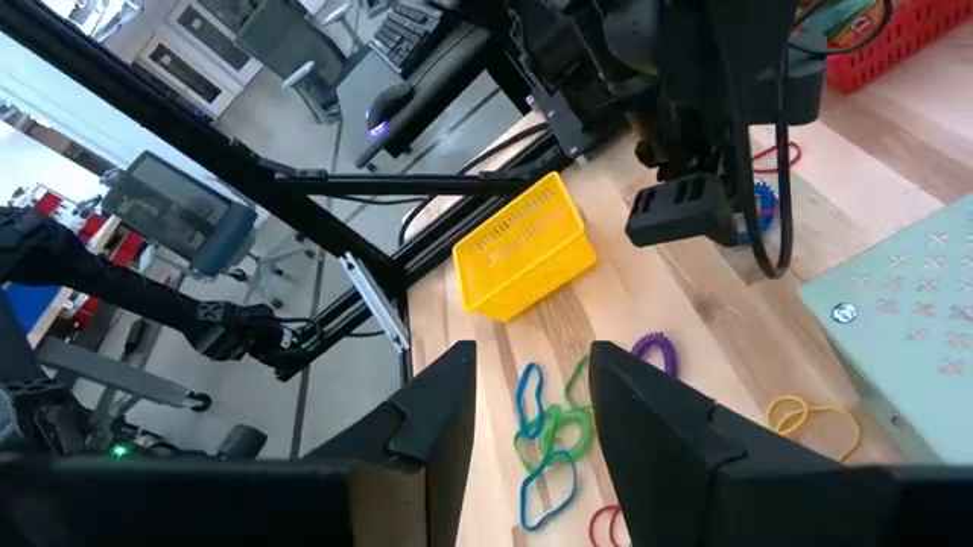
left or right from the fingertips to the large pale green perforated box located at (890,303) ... right
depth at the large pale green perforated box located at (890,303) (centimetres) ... 20.5
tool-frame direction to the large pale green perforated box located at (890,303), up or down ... down
